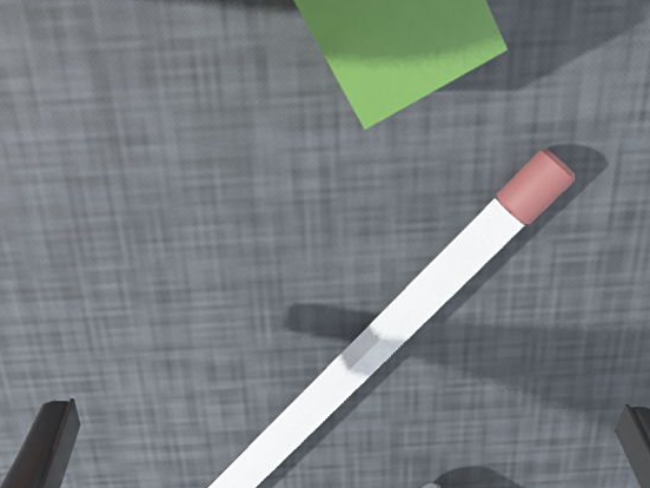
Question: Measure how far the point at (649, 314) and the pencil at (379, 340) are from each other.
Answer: Around 6.4 cm

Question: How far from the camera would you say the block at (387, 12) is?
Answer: Around 11.1 cm

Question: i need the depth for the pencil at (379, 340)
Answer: Around 15.7 cm

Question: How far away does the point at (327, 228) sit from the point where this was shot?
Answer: Around 15.5 cm

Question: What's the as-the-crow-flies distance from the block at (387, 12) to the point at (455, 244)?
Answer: Around 5.7 cm

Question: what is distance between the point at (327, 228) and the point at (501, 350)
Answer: Around 5.2 cm

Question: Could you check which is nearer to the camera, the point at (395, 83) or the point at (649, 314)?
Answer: The point at (395, 83)

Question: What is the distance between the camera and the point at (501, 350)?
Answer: Around 17.0 cm

